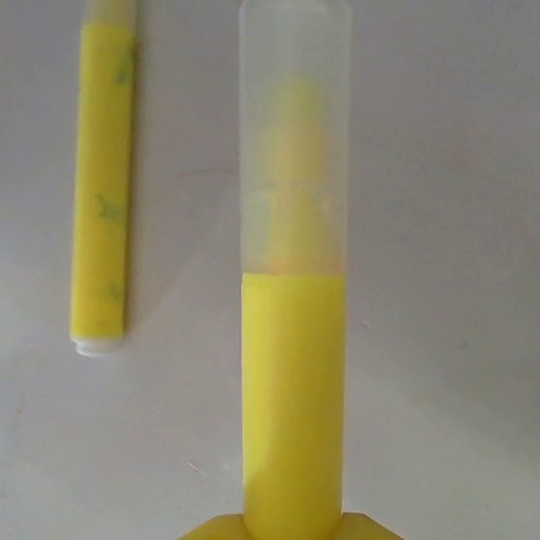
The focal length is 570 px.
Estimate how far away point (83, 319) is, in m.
0.172
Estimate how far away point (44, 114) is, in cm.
19.5
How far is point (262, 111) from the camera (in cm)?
7.8
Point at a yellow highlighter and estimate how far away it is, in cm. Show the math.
Position in the image: (109, 29)
Edge pixels: (75, 176), (130, 179)
Span in pixels = √((130 − 75)² + (179 − 176)²) = 55 px
Actual span ≈ 1.7 cm
Depth = focal length × actual span ÷ span in pixels = 570 × 1.7 ÷ 55 = 17.6 cm
